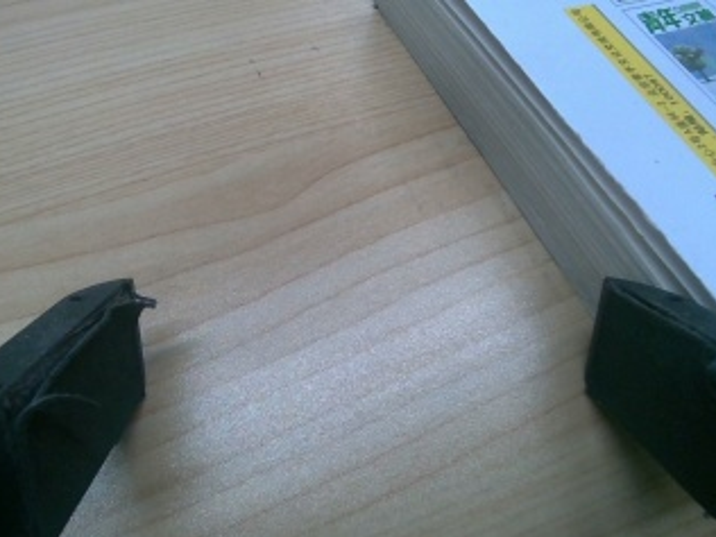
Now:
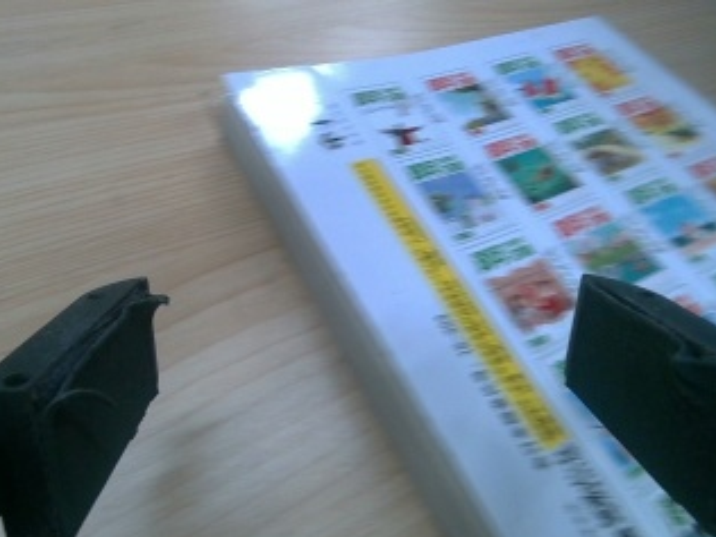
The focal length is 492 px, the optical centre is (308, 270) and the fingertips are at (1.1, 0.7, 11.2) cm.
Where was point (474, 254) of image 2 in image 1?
out of view
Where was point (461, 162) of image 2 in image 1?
[710, 9]
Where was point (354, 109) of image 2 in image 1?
out of view
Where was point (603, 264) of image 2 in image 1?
out of view
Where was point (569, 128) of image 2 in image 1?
out of view
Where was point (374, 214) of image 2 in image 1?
[610, 68]
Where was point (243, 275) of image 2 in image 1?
[417, 157]
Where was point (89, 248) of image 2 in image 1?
[232, 125]
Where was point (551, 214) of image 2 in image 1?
out of view
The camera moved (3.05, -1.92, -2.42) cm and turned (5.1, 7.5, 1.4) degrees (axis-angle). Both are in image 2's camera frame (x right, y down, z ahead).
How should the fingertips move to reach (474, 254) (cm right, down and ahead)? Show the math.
Same point in image 1: out of view, so can't triangulate
Estimated depth ≈ 14.1 cm
Right of the camera = (x - centre x) × depth / focal length = (474 - 308) × 14.1 / 492 = 4.8 cm
Down from the camera = (y - centre y) × depth / focal length = (254 - 270) × 14.1 / 492 = -0.5 cm
Offset = (right, down, depth) - fingertips = (4.8, -0.5, 14.1) - (1.1, 0.7, 11.2) = (3.7, -1.2, 2.9) cm
Would the fingertips close on that exact spot? no
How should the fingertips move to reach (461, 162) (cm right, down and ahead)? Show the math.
Same point in image 1: (710, 9)
Lens distortion: small
With the camera's turn undone = (710, 9) rotated by (-5.1, -7.5, -1.4) degrees = (595, 75)
Shift in x = 595 - 461 = 134 px
Pixels from centre = 595 - 308 = 287 px
Depth = (focal length × move right - pixels from centre × move ahead) / shift = (492 × 3.05 - 287 × (-2.42)) / 134 = (1500.6 - (-694.54)) / 134 = 2195.14 / 134 = 16.4 cm
Right of the camera = (x - centre x) × depth / focal length = (461 - 308) × 16.4 / 492 = 5.1 cm
Down from the camera = (y - centre y) × depth / focal length = (162 - 270) × 16.4 / 492 = -3.6 cm
Offset = (right, down, depth) - fingertips = (5.1, -3.6, 16.4) - (1.1, 0.7, 11.2) = (4.0, -4.3, 5.2) cm
Would the fingertips close on that exact spot? no
